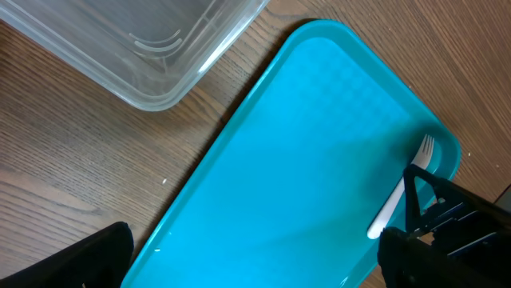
Only counting the approach direction, the teal tray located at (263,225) is forward of the fingertip plane by 0.174 m.
